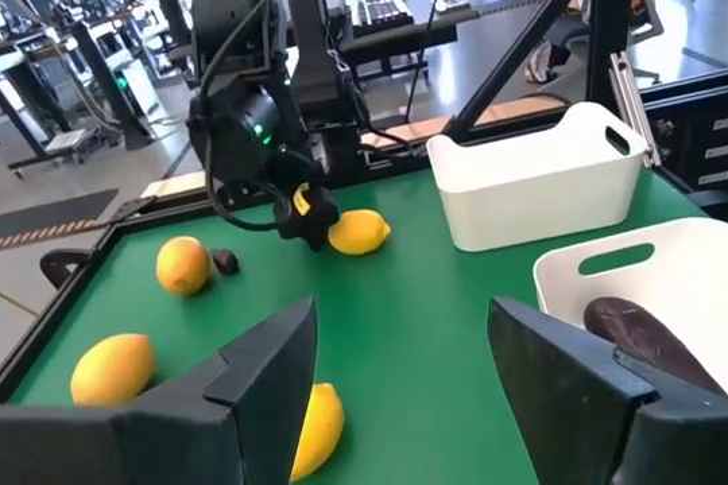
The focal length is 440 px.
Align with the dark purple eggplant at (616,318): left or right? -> right
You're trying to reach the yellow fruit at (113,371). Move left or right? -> left
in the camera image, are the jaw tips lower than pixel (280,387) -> no
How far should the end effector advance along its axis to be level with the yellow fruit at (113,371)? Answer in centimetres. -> 22
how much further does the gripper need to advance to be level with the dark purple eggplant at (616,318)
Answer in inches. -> 7
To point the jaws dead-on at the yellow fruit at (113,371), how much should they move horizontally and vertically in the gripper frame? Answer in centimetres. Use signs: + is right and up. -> (-23, -17)
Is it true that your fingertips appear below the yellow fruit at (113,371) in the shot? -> no
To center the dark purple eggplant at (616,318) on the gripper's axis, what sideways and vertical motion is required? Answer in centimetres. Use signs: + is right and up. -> (16, -9)
